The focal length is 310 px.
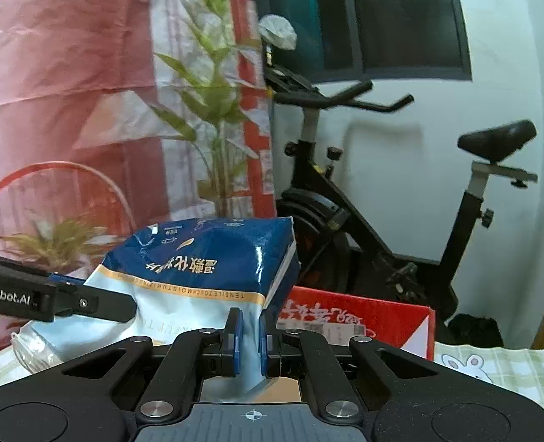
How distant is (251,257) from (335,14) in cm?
157.9

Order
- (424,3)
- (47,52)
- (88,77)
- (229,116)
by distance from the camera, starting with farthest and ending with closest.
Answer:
(424,3), (229,116), (88,77), (47,52)

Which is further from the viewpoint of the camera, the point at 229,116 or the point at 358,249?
the point at 358,249

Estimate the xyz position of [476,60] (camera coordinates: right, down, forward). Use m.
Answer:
(0.739, -0.586, 0.843)

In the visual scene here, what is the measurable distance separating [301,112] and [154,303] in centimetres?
118.2

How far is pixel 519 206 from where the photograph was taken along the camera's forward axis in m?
0.87

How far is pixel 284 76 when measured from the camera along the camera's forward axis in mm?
1073

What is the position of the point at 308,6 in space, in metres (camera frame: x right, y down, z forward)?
(0.217, -1.153, 1.402)

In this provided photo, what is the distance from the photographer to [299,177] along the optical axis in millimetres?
1136

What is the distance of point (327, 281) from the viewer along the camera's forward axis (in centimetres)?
116.1

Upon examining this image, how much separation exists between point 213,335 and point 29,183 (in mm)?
642

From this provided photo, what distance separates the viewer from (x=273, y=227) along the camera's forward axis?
0.563 feet

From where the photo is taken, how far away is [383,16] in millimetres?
1119

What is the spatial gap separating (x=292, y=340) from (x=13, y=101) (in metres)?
0.69

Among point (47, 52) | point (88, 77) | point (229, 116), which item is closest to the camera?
point (47, 52)

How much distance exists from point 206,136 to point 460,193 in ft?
2.98

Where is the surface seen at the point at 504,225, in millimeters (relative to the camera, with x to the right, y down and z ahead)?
(857, -3, 922)

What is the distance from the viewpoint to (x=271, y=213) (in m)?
1.08

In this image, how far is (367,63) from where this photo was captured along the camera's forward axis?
124.4 cm

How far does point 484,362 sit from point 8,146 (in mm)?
932

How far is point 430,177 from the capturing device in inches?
42.66

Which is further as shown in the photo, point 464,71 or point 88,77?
point 464,71

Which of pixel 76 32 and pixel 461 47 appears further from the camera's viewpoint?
pixel 461 47
